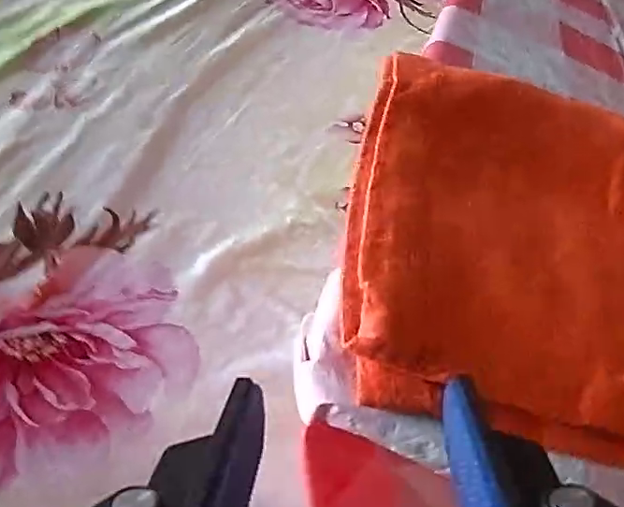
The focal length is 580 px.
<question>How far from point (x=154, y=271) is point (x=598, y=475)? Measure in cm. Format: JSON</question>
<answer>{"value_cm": 24.1}</answer>
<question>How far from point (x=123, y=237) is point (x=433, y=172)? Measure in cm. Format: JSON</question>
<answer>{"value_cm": 19.3}</answer>
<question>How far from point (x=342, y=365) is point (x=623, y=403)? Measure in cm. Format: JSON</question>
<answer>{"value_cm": 8.5}</answer>
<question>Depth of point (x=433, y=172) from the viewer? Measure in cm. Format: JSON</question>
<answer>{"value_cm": 19.2}</answer>
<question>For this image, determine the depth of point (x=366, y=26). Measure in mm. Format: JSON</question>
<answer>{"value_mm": 539}</answer>
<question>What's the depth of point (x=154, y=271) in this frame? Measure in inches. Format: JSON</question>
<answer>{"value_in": 12.1}</answer>
